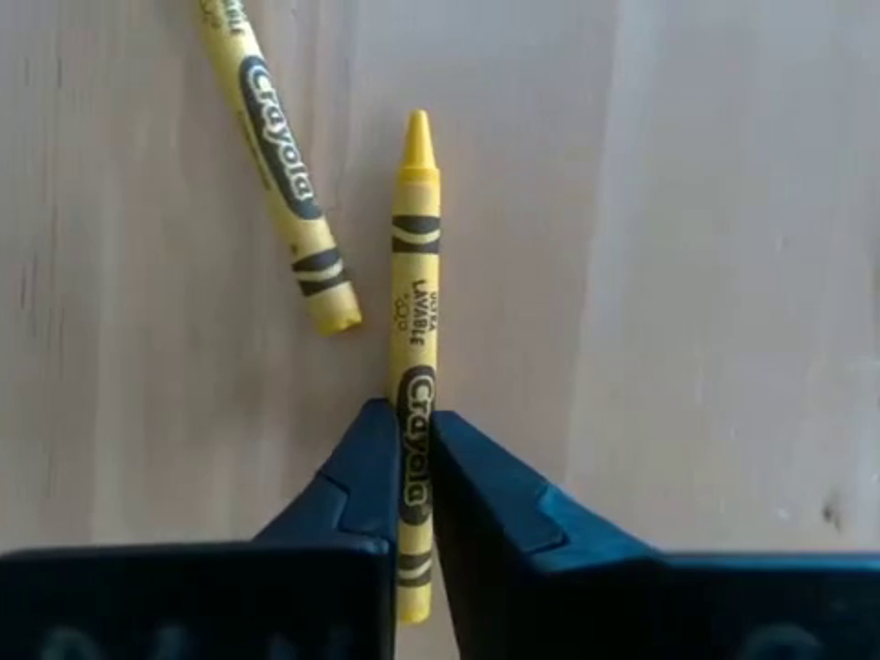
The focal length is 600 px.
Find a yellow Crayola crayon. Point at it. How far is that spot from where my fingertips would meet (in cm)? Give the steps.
Where the fingertips would meet: pixel (428, 433), depth ~ 10.9 cm
Yellow Crayola crayon: pixel (418, 182), depth ~ 9.9 cm
Ahead = object depth - fingertip depth = 9.9 - 10.9 = -1.0 cm
Right of the fingertips ~ -0.2 cm
Down from the fingertips ~ -4.3 cm
Total distance = sqrt(ahead**2 + right**2 + down**2) = sqrt((-1.0)**2 + (-0.2)**2 + (-4.3)**2) = 4.4 cm
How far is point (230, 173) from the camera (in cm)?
10.8
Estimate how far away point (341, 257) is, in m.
0.109
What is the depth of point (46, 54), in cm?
10.5
